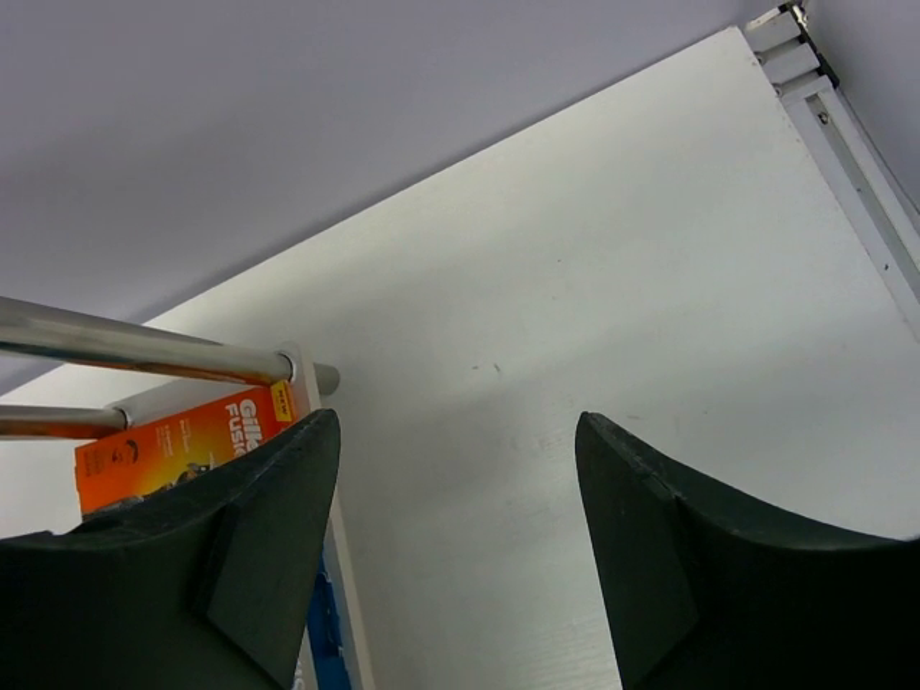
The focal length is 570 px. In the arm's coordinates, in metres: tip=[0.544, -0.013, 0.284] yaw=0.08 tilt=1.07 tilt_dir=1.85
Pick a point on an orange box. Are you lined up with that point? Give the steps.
Orange box: at (135, 463)
Spot straight below the gripper: (581, 428)
Gap right in the picture: about -0.312 m
Gap up in the picture: about -0.028 m
Picture right, in the arm's axes = (cos(yaw), sin(yaw)) = (cos(0.08), sin(0.08)) = (0.997, 0.080)
Picture up, in the arm's axes = (-sin(yaw), cos(yaw)) = (-0.080, 0.997)
Move = gap right * picture right + gap up * picture up = -0.312 * (0.997, 0.080) + (-0.028) * (-0.080, 0.997) = (-0.309, -0.053) m
Target = tip + move = (0.544, -0.013) + (-0.309, -0.053) = (0.235, -0.066) m
Distance to move = sqrt((-0.309)^2 + (-0.053)^2) = 0.314 m
Lined up (within 0.02 m)? 0.314 >= 0.02, so no
